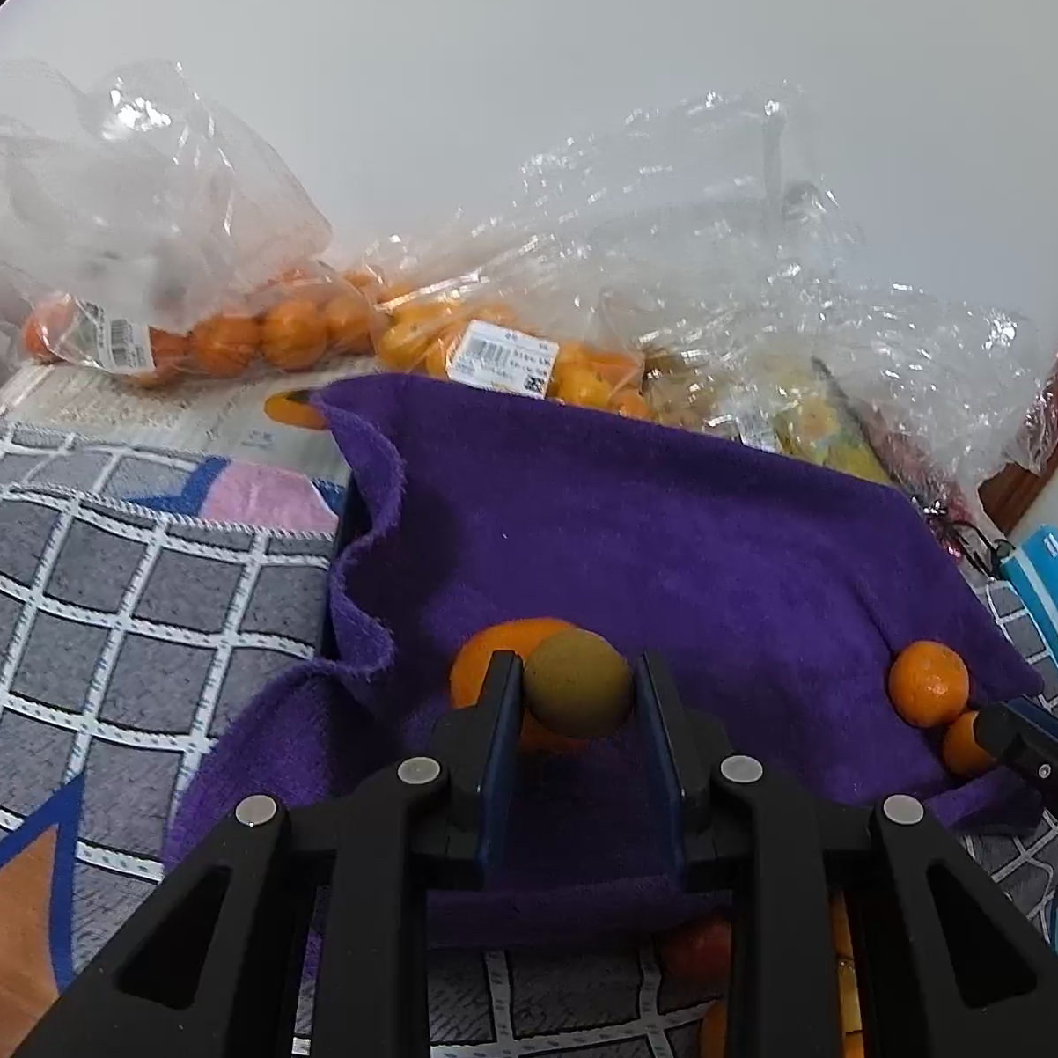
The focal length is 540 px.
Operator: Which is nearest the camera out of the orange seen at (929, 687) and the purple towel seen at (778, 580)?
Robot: the orange
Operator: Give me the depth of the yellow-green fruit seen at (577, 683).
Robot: around 4.4 inches
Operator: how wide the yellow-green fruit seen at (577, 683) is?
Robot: around 1.0 inches
